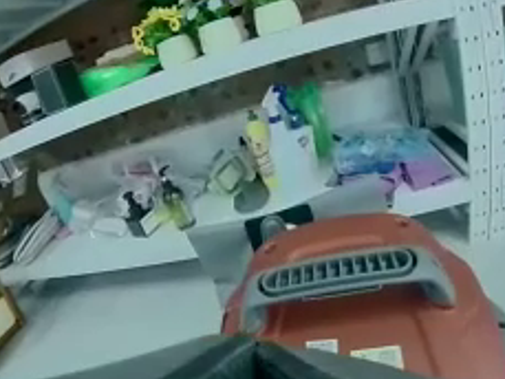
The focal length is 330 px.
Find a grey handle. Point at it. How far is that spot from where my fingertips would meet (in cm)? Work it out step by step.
Where the fingertips would meet: at (240, 335), depth ≈ 10.7 cm
Grey handle: at (364, 269), depth ≈ 20.6 cm
Ahead = object depth - fingertip depth = 20.6 - 10.7 = 9.9 cm
Right of the fingertips ≈ 7.3 cm
Down from the fingertips ≈ 0.6 cm
Distance = sqrt(ahead^2 + right^2 + down^2) = sqrt(9.9^2 + 7.3^2 + 0.6^2) = 12.3 cm
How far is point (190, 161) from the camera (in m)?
1.450
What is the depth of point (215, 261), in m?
0.467
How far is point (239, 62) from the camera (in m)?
0.660
